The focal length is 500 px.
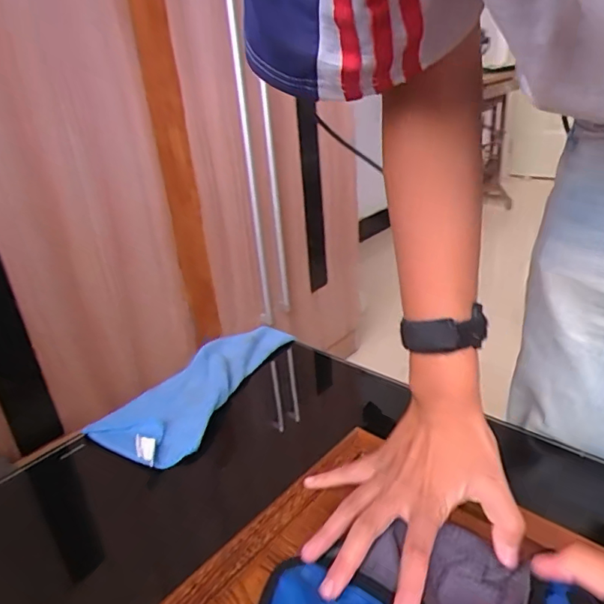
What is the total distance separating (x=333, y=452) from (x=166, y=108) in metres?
0.749

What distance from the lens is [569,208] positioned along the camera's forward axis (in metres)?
0.401

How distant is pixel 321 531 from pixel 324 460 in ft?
0.313

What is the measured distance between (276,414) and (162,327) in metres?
0.469

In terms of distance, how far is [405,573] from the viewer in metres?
0.319

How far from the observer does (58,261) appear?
0.835 meters

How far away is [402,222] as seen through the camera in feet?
1.230

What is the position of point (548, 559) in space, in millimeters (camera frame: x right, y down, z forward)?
(149, 155, 304)

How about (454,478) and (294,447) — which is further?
(294,447)

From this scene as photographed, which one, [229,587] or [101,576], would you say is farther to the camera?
[101,576]

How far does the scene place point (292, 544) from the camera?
1.301 ft

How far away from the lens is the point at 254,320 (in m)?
1.226

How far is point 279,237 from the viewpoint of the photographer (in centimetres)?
119.8

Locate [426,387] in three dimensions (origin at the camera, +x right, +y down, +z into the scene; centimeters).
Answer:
(9.7, 6.7, 39.2)

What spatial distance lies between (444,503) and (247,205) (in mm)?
878

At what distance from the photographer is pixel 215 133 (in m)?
1.028

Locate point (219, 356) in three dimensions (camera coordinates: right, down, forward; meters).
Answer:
(-0.103, 0.068, 0.631)

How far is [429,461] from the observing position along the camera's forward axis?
0.366m

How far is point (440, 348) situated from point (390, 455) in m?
0.096

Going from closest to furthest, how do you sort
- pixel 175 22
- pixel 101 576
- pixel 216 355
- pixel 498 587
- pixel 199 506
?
pixel 498 587 < pixel 216 355 < pixel 175 22 < pixel 101 576 < pixel 199 506

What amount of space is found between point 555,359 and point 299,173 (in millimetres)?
912

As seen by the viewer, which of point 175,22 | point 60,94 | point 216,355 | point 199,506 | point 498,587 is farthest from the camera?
point 199,506
